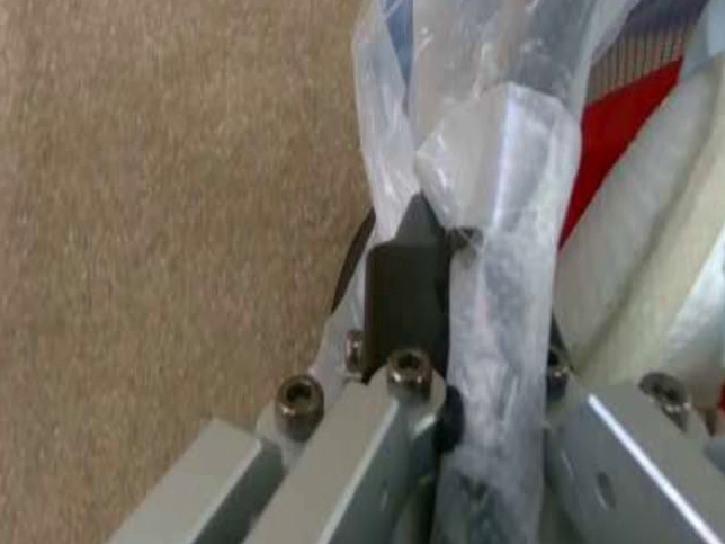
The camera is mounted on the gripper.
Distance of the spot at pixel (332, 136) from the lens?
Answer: 41 centimetres
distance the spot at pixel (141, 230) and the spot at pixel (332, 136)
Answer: 14 centimetres
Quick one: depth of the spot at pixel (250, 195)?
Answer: 39 centimetres
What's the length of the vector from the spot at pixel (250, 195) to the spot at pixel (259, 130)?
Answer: 4 centimetres
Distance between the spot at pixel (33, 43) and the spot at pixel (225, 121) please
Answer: 13 centimetres
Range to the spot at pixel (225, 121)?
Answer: 40 centimetres
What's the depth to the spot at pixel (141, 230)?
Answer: 38 centimetres
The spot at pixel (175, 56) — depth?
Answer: 40 centimetres
